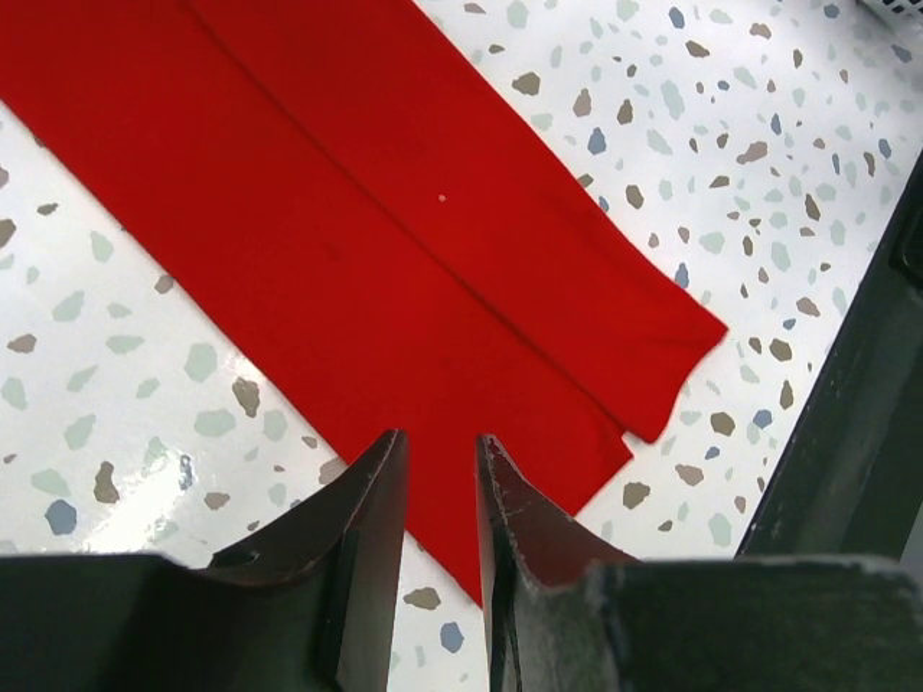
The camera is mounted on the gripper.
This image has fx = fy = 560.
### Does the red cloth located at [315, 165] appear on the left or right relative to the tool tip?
left

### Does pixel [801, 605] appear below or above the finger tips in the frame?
below

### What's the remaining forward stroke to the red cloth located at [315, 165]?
~7.7 inches

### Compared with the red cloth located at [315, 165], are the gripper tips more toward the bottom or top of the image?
bottom

